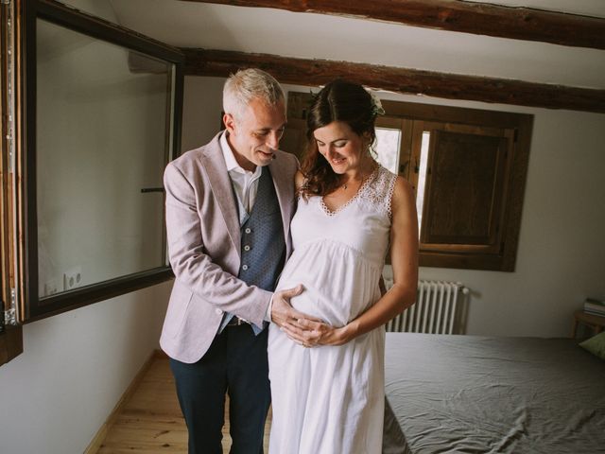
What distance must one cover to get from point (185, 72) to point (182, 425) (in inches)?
89.4

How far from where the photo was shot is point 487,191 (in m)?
3.56

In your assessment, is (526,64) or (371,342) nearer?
(371,342)

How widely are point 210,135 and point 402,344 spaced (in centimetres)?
193

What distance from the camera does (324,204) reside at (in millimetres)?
1364

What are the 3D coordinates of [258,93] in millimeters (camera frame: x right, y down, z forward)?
(-126, -384, 1270)

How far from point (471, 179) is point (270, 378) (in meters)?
2.73

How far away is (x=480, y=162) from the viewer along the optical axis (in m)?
3.51

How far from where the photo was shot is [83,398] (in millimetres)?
2146

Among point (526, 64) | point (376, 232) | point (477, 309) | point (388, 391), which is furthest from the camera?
point (477, 309)

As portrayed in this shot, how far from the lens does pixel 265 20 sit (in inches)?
102

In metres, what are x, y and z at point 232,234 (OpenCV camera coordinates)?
(-0.21, 0.02, 1.34)

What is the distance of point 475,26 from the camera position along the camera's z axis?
216cm

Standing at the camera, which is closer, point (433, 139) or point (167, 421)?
point (167, 421)

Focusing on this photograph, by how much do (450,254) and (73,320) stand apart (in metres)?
2.73

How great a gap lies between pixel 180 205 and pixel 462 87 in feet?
8.56

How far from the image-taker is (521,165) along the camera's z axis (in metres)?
3.52

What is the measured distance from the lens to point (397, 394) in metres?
2.03

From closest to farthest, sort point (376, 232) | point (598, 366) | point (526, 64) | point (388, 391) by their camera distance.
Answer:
1. point (376, 232)
2. point (388, 391)
3. point (598, 366)
4. point (526, 64)

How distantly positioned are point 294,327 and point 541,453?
120 centimetres

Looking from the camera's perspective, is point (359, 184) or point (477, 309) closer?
point (359, 184)

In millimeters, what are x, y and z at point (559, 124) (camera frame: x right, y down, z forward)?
(2043, -816, 3520)

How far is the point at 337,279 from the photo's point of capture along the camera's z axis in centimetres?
127
